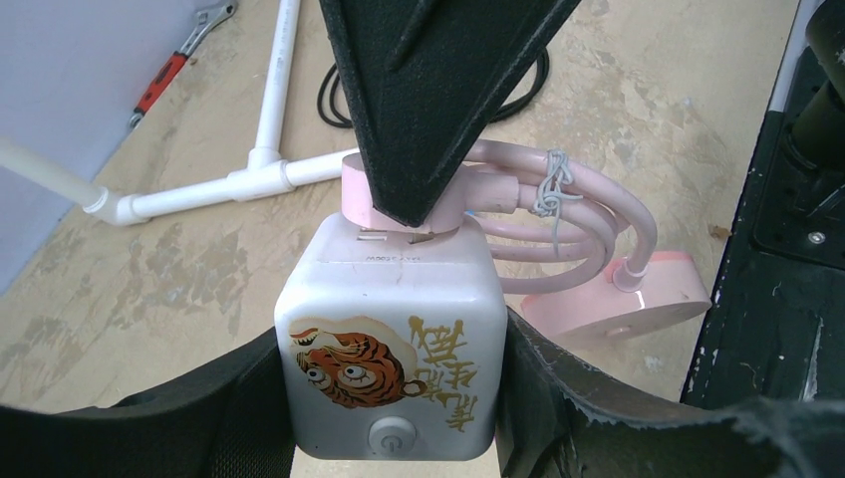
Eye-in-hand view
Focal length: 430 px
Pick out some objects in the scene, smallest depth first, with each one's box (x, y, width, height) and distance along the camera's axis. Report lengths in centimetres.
- pink coiled cable: [342, 139, 315, 156]; 13.6 cm
- white pvc pipe frame: [0, 0, 358, 226]; 43.9 cm

